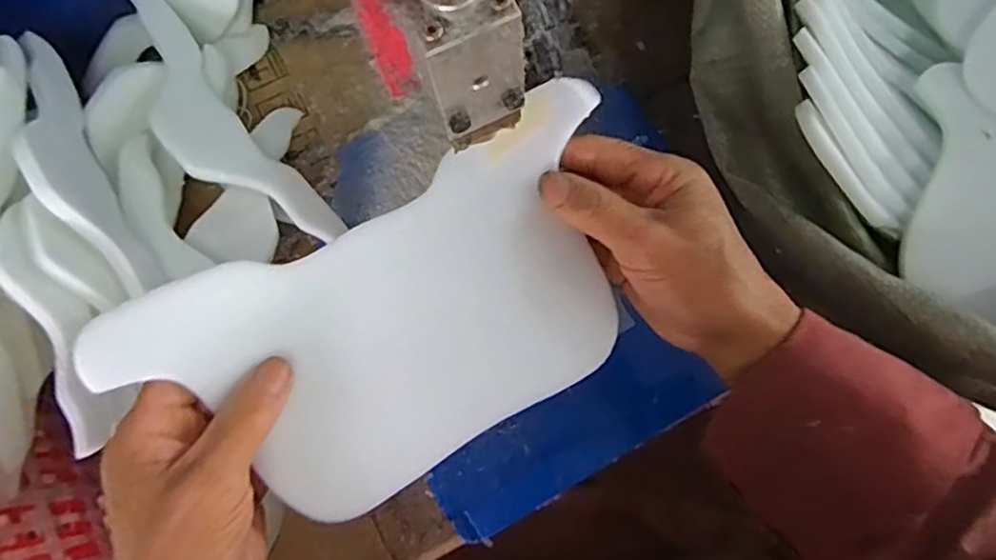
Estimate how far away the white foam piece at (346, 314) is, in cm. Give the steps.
Opposite edges: (74, 372), (600, 96)
Real span: about 28.5 cm
Span in pixels = sqrt((600 - 74)^2 + (372 - 96)^2) = 594 px
Focal length: about 640 px
Distance = focal length * real span / span in pixels = 640 * 28.5 / 594 = 30.7 cm
